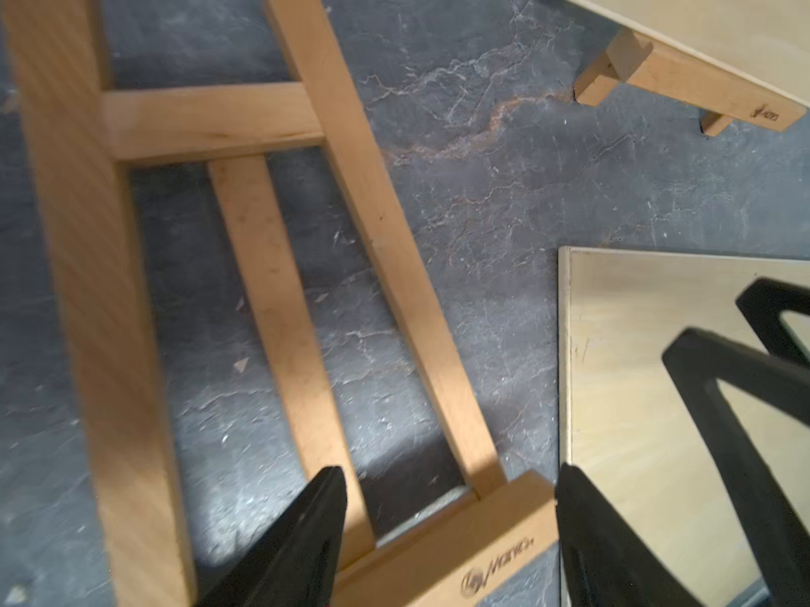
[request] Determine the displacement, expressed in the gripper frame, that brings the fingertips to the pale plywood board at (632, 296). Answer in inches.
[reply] 5.2 in to the right, 0.9 in down and 6.0 in forward.
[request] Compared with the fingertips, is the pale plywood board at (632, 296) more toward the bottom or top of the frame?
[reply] Top.
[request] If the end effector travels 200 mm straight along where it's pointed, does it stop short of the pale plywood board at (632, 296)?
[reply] No.
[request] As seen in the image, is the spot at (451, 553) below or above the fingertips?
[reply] Below.
